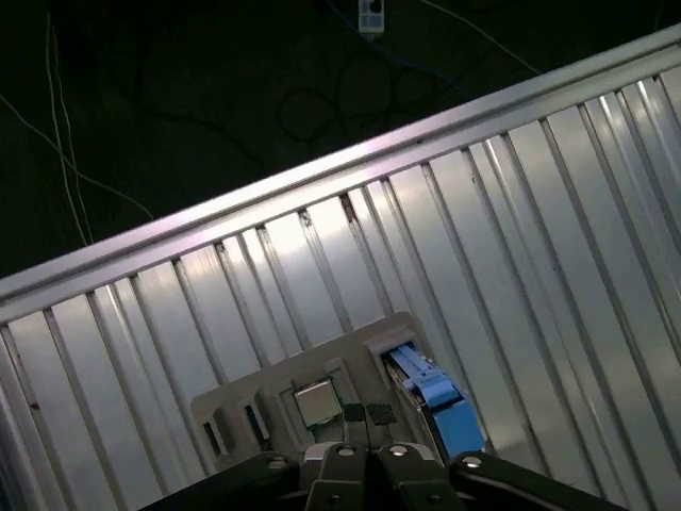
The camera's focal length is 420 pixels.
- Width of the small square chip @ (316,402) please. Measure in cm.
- Roughly 3.4 centimetres
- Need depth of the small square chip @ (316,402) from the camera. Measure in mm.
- Roughly 353 millimetres
